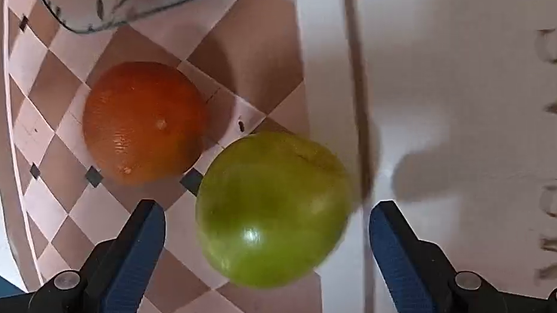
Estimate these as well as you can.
### Width of the green apple at pixel column 276, row 199 please.
A: 5 cm B: 3 cm
A

